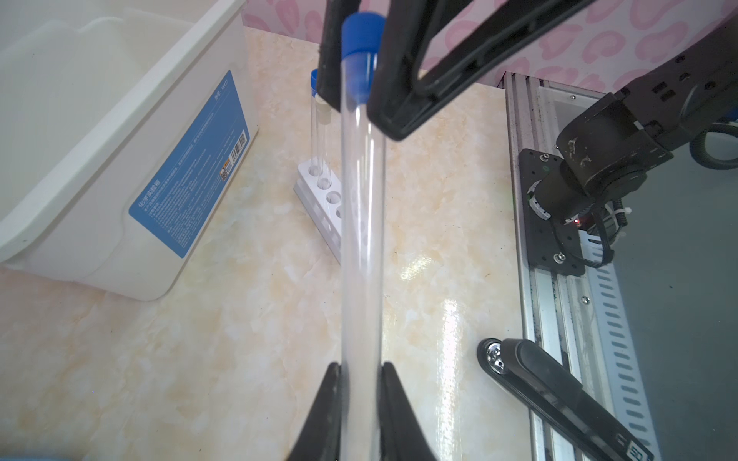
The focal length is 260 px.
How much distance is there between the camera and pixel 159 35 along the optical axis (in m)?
0.33

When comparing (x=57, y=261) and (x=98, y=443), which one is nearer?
(x=57, y=261)

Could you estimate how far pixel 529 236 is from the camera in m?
0.35

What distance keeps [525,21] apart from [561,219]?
0.37 metres

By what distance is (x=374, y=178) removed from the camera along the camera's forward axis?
80 mm

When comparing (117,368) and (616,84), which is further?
(616,84)

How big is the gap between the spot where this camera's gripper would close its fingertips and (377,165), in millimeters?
71

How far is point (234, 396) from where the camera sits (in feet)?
0.83

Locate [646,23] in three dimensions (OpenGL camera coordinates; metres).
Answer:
(0.492, 0.331, -0.441)

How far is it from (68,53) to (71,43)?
13 mm

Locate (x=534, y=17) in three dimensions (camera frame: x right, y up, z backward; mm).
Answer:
(46, 52, -67)

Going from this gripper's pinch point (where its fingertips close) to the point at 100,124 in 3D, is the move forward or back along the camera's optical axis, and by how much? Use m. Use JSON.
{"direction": "forward", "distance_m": 0.071}

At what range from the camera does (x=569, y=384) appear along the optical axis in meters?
0.23

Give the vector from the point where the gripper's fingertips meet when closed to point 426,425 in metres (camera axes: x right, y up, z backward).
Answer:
(0.068, -0.131, -0.162)

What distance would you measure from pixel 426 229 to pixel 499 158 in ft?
0.64

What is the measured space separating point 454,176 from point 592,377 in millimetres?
283

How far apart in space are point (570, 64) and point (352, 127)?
0.67m

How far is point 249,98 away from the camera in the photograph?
0.35 meters

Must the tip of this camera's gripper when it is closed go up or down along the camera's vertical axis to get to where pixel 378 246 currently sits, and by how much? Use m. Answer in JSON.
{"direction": "up", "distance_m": 0.046}

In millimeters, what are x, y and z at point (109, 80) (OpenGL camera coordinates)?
(-340, 192, -351)

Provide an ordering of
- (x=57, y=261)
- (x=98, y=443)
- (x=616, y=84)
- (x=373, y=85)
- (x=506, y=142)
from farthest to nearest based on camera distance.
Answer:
(x=616, y=84)
(x=506, y=142)
(x=98, y=443)
(x=57, y=261)
(x=373, y=85)

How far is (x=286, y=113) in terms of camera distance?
1.410 feet

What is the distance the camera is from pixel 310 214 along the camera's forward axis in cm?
34.6

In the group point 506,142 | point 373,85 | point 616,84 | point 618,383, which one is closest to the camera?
point 373,85

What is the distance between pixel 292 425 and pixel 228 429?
0.06 metres

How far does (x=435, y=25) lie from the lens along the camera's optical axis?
0.203 feet

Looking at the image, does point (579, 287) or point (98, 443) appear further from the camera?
point (579, 287)
